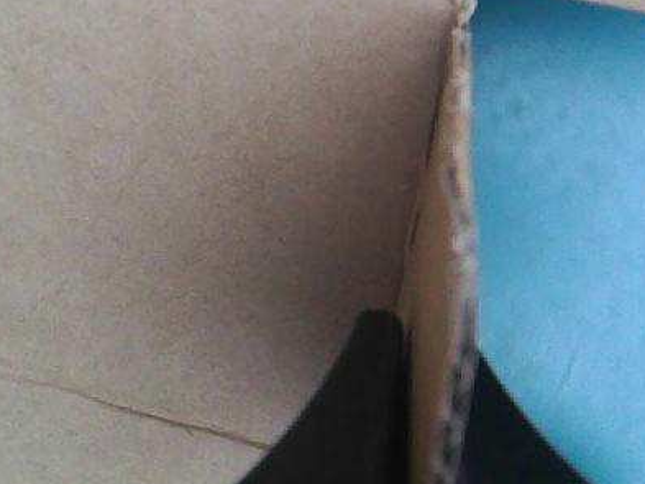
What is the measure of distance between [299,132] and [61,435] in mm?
101

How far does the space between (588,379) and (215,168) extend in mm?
113

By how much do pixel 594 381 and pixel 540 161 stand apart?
0.06 meters

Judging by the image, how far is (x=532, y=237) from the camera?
21.0cm

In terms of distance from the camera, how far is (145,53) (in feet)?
0.66

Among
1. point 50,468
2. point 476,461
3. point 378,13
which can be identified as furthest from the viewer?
point 50,468

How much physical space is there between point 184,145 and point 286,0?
44mm

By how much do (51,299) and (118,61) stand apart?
0.208ft

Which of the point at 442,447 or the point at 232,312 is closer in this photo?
the point at 442,447

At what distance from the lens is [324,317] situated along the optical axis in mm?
213

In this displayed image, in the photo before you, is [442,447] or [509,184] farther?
[509,184]

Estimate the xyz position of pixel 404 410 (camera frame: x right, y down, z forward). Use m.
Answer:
(0.011, 0.021, 0.105)

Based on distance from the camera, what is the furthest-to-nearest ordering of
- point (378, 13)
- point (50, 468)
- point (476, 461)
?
point (50, 468), point (378, 13), point (476, 461)

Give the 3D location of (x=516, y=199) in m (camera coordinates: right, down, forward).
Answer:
(0.050, -0.011, 0.208)

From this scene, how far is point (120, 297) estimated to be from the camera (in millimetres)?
217

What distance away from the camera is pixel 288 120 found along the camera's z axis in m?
0.20

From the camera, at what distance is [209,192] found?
20.7cm

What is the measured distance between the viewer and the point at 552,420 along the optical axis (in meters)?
0.22

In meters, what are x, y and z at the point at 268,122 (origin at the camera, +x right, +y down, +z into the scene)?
(-0.014, -0.030, 0.202)

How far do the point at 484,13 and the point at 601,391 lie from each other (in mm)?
105

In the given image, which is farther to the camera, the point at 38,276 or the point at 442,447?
the point at 38,276

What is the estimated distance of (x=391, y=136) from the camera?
200mm

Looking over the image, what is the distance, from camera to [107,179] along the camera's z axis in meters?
0.21
